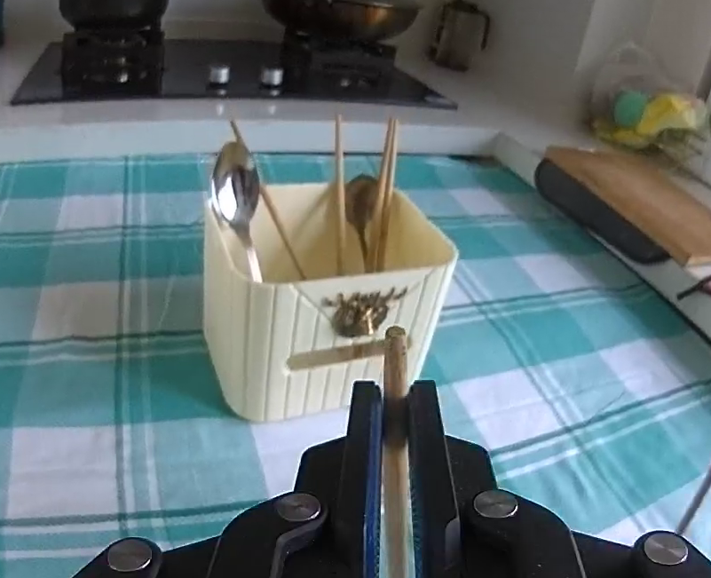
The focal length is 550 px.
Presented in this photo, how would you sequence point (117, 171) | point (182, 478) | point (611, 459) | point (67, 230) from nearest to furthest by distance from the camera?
1. point (182, 478)
2. point (611, 459)
3. point (67, 230)
4. point (117, 171)

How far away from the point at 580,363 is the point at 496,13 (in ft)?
3.256

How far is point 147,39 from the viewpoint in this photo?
0.854 metres

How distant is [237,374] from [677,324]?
52.6cm

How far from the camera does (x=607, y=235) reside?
683 mm

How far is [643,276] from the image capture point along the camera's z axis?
25.40 inches

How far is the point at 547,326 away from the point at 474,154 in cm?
44.4

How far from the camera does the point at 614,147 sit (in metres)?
0.948

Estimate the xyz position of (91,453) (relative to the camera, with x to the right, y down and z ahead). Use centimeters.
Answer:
(-18.1, 11.4, 33.4)

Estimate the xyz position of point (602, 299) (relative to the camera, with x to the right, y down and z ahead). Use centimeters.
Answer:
(29.2, 1.5, 60.5)

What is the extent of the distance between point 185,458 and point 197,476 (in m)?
0.017

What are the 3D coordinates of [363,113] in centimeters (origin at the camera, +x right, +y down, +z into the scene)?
(1.1, -27.4, 82.8)

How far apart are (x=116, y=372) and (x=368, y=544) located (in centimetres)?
37.4

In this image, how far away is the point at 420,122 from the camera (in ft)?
2.768

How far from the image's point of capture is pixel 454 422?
423 mm

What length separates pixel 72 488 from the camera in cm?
30.8

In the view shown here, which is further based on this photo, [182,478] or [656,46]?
[656,46]

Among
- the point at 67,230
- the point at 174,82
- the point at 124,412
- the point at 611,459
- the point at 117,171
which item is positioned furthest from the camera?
the point at 174,82

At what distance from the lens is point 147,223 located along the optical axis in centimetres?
57.4

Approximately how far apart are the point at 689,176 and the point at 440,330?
76.1 cm

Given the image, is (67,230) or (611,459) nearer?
(611,459)

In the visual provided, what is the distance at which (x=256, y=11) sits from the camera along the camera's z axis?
3.797ft

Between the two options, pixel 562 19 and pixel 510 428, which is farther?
pixel 562 19
